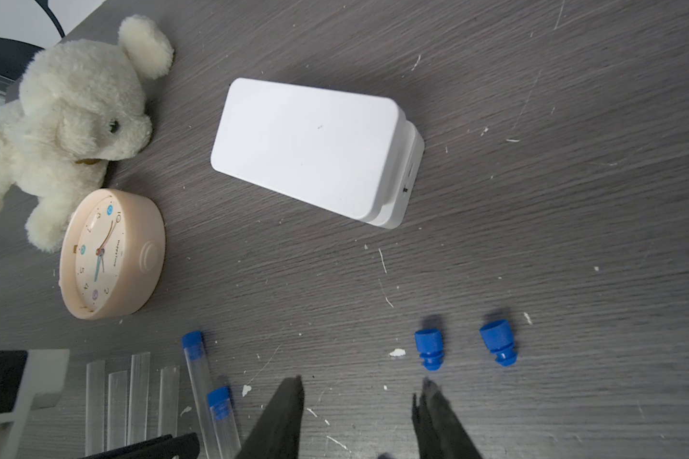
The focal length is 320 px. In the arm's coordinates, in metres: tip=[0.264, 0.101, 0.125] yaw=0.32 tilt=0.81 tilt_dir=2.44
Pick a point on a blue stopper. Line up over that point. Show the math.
Blue stopper: at (496, 332)
Going straight down, the gripper lands at: (465, 336)
Offset right in the image ~ 0.020 m
Offset up in the image ~ 0.006 m
Image right, in the arm's axes = (cos(yaw), sin(yaw)) = (cos(0.32), sin(0.32)) = (0.949, 0.315)
Image up, in the arm's axes = (-sin(yaw), cos(yaw)) = (-0.315, 0.949)
Move = offset right * image right + offset up * image up = 0.020 * (0.949, 0.315) + 0.006 * (-0.315, 0.949) = (0.017, 0.012) m
Goal = tip + move = (0.264, 0.101) + (0.017, 0.012) = (0.281, 0.113) m
Length of the move = sqrt(0.017**2 + 0.012**2) = 0.021 m
Lined up already (within 0.02 m)? 0.021 >= 0.02, so no
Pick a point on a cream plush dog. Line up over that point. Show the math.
Cream plush dog: at (44, 144)
Going straight down, the gripper lands at: (465, 336)
Offset right in the image ~ -0.338 m
Offset up in the image ~ 0.141 m
Image right, in the arm's axes = (cos(yaw), sin(yaw)) = (cos(0.32), sin(0.32)) = (0.949, 0.315)
Image up, in the arm's axes = (-sin(yaw), cos(yaw)) = (-0.315, 0.949)
Move = offset right * image right + offset up * image up = -0.338 * (0.949, 0.315) + 0.141 * (-0.315, 0.949) = (-0.365, 0.027) m
Goal = tip + move = (0.264, 0.101) + (-0.365, 0.027) = (-0.101, 0.128) m
Length of the move = sqrt((-0.365)**2 + 0.027**2) = 0.366 m
Lined up already (within 0.02 m)? 0.366 >= 0.02, so no
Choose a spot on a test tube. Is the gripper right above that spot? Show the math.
Test tube: at (220, 398)
Going straight down, the gripper lands at: (465, 336)
Offset right in the image ~ -0.198 m
Offset up in the image ~ -0.058 m
Image right, in the arm's axes = (cos(yaw), sin(yaw)) = (cos(0.32), sin(0.32)) = (0.949, 0.315)
Image up, in the arm's axes = (-sin(yaw), cos(yaw)) = (-0.315, 0.949)
Move = offset right * image right + offset up * image up = -0.198 * (0.949, 0.315) + (-0.058) * (-0.315, 0.949) = (-0.170, -0.117) m
Goal = tip + move = (0.264, 0.101) + (-0.170, -0.117) = (0.094, -0.016) m
Length of the move = sqrt((-0.170)**2 + (-0.117)**2) = 0.206 m
Lined up (within 0.02 m)? 0.206 >= 0.02, so no
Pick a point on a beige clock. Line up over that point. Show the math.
Beige clock: at (111, 260)
Going straight down, the gripper lands at: (465, 336)
Offset right in the image ~ -0.325 m
Offset up in the image ~ 0.048 m
Image right, in the arm's axes = (cos(yaw), sin(yaw)) = (cos(0.32), sin(0.32)) = (0.949, 0.315)
Image up, in the arm's axes = (-sin(yaw), cos(yaw)) = (-0.315, 0.949)
Move = offset right * image right + offset up * image up = -0.325 * (0.949, 0.315) + 0.048 * (-0.315, 0.949) = (-0.324, -0.057) m
Goal = tip + move = (0.264, 0.101) + (-0.324, -0.057) = (-0.060, 0.044) m
Length of the move = sqrt((-0.324)**2 + (-0.057)**2) = 0.329 m
Lined up already (within 0.02 m)? 0.329 >= 0.02, so no
